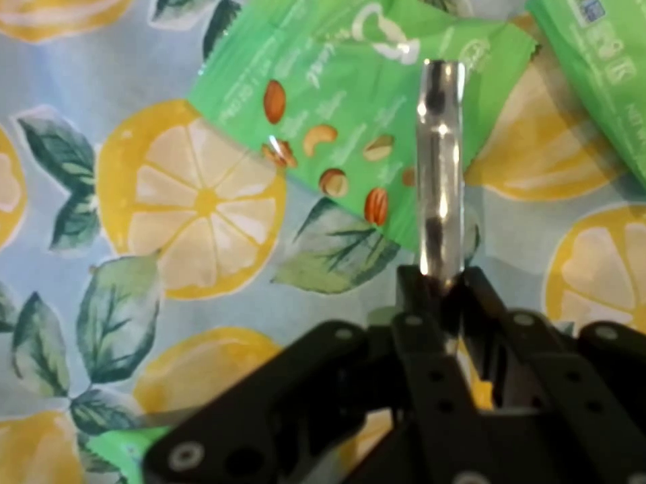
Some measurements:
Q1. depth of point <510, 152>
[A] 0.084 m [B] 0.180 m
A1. B

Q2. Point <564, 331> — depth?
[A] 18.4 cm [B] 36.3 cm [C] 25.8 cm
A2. A

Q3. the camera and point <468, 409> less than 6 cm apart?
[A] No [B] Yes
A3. A

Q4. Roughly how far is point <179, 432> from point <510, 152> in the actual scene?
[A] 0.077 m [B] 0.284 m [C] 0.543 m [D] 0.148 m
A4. D

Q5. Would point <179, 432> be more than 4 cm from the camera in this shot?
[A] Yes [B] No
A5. A

